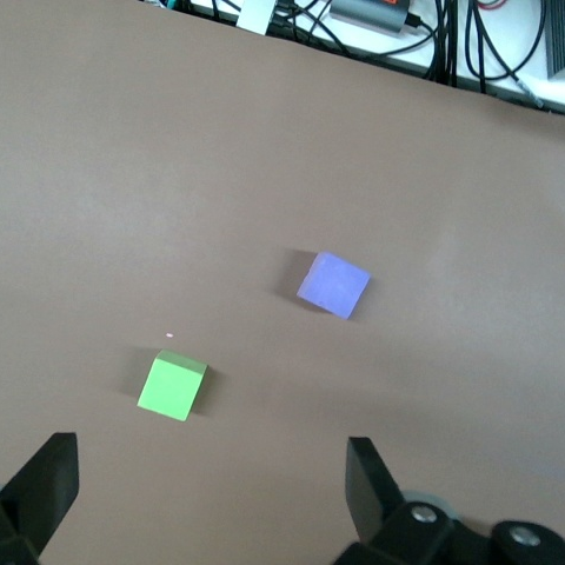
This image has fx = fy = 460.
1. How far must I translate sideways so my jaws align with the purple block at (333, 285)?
Right: 11.5 centimetres.
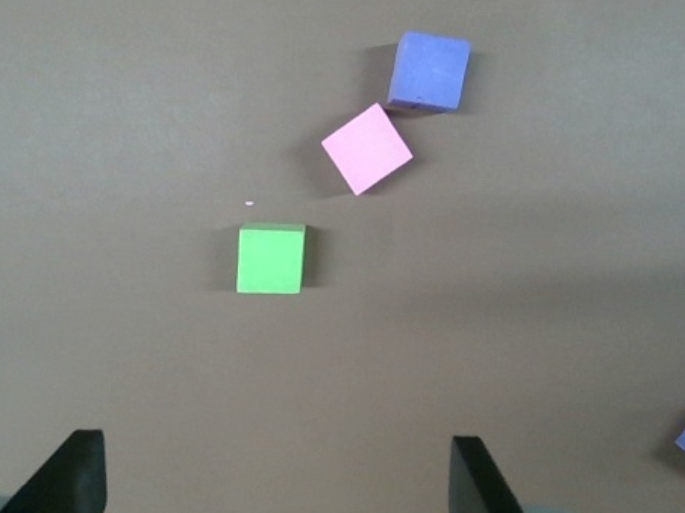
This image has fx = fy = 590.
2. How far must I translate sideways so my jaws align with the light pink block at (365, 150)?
Right: 5.5 centimetres.
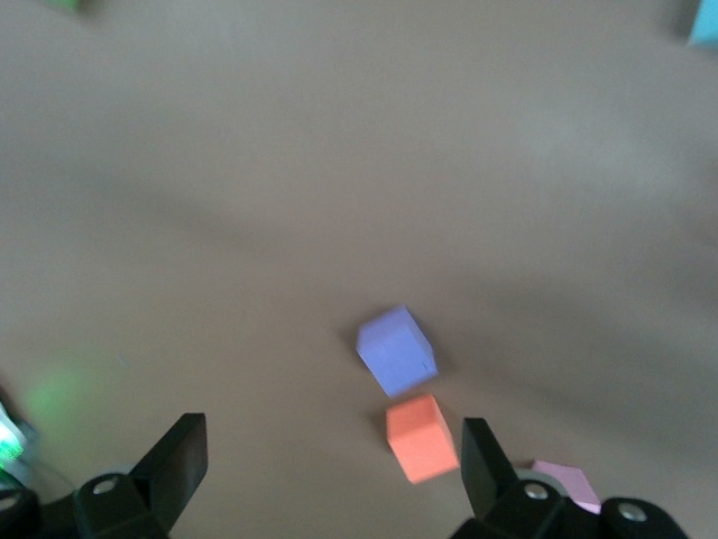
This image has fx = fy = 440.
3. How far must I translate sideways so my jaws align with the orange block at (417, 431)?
Right: 6.9 centimetres.
